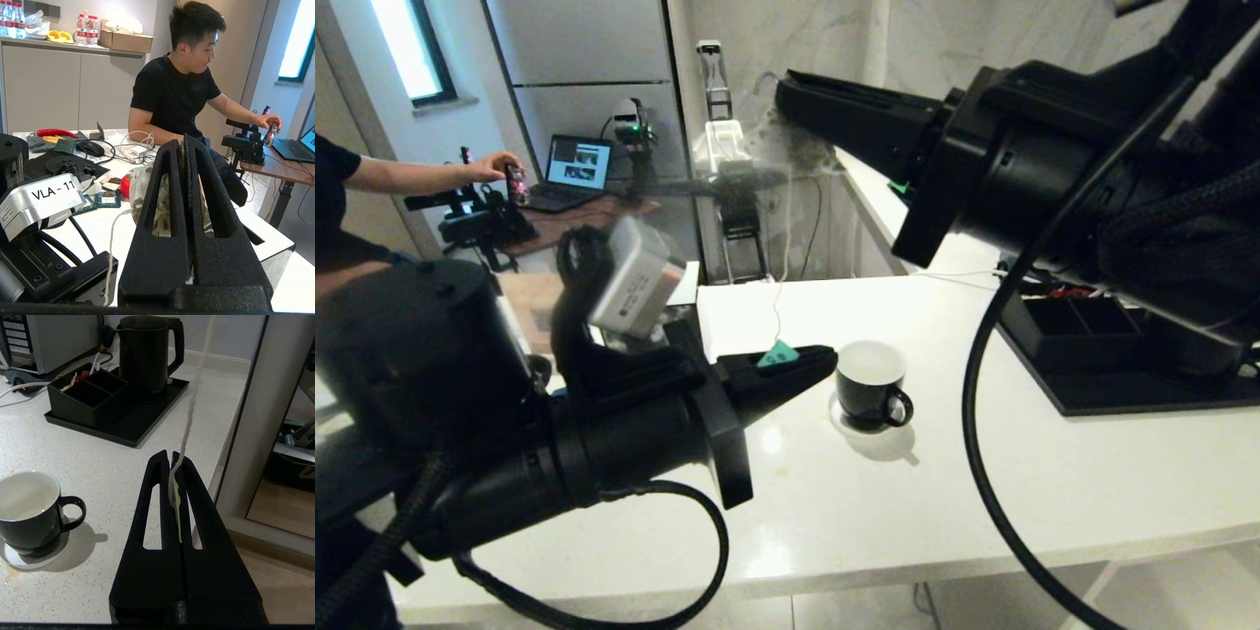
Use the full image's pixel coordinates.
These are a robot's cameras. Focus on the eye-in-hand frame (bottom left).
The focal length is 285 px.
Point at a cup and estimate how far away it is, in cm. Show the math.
Position in the image: (25, 511)
Endpoints: (4, 478), (59, 538)
Apparent size = sqrt((59 - 4)^2 + (538 - 478)^2) = 81 px
Real size ≈ 10.8 cm
Distance = focal length * real size / apparent size = 285 * 10.8 / 81 = 38.0 cm
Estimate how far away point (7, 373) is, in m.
0.77
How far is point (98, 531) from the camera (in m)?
0.43
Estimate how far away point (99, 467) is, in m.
0.53
